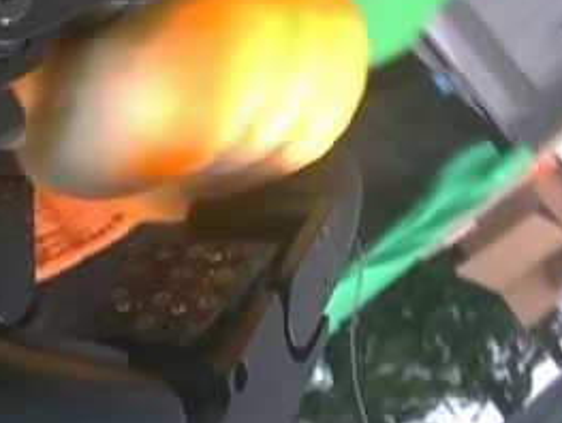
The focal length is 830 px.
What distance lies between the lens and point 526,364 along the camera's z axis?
382.0 centimetres

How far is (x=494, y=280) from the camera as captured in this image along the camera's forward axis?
222.1cm

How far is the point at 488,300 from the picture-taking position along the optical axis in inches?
150.32

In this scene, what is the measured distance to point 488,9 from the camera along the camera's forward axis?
199.5 centimetres

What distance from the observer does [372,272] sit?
46.17 inches

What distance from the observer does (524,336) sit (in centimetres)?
380.6

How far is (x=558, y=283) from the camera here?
220.2 cm

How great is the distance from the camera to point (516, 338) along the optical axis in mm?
3809

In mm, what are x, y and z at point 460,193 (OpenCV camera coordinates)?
(246, -26, 1176)

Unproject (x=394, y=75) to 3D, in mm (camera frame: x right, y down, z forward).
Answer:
(162, -198, 1215)

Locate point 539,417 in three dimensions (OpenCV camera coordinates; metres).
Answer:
(1.440, 1.154, 4.839)

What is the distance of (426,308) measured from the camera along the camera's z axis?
3939 millimetres
